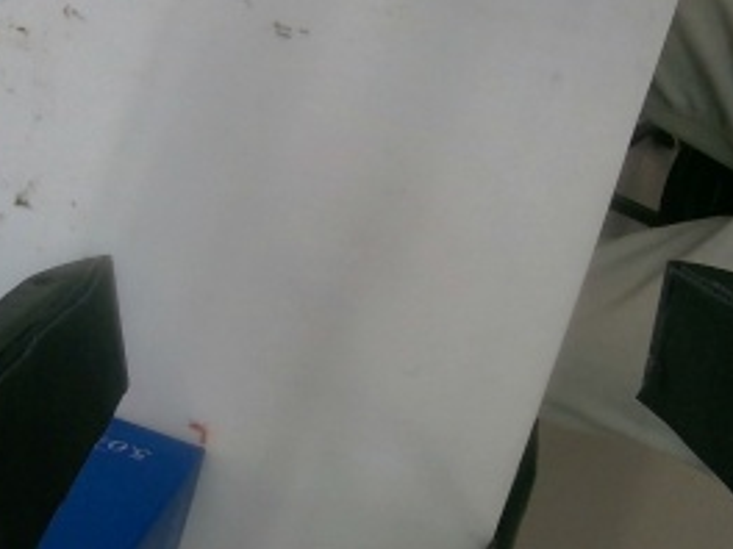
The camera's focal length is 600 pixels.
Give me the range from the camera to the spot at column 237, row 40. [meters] About 0.27 m
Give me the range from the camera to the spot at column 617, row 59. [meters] About 0.27 m
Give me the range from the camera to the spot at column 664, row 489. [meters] About 0.98 m
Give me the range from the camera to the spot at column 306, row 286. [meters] About 0.28 m
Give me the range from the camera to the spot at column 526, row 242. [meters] About 0.28 m
